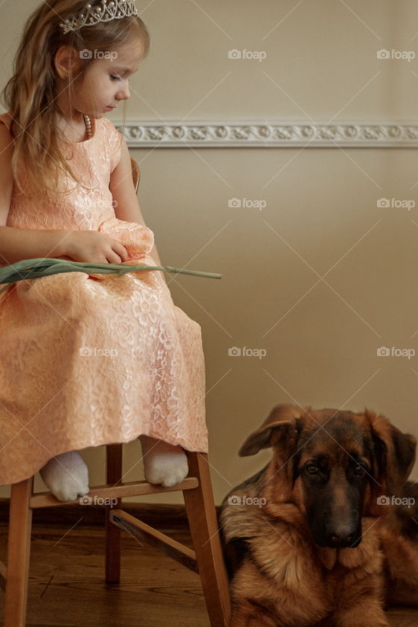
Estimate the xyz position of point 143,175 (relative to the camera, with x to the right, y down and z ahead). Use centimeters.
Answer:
(-16, -35, 202)

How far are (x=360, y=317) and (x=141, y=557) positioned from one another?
0.80m

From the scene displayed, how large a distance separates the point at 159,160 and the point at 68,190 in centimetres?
57

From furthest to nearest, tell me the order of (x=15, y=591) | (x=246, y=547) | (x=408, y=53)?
(x=408, y=53) > (x=246, y=547) > (x=15, y=591)

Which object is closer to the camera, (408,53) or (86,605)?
(86,605)

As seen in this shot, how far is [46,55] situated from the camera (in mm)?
1459

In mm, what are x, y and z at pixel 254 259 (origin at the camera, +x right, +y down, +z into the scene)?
(115, -135, 2025)

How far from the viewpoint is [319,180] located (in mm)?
1998

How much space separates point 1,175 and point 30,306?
258 mm

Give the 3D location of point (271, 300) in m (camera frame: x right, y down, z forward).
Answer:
(0.16, -0.03, 2.04)

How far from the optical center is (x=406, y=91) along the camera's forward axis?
1958 millimetres

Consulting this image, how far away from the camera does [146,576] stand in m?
1.80

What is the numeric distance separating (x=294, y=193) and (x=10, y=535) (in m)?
1.10

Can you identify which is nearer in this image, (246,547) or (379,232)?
(246,547)

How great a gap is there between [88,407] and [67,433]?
51mm

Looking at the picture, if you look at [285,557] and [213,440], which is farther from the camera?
[213,440]

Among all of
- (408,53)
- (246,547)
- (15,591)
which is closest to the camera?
(15,591)

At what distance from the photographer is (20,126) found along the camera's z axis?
1.44 metres

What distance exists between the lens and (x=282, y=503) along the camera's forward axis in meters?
1.56

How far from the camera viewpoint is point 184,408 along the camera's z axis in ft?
4.45

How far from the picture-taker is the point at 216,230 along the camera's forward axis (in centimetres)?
202

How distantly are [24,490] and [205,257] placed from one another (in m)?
0.90

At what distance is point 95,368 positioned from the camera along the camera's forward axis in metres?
1.26
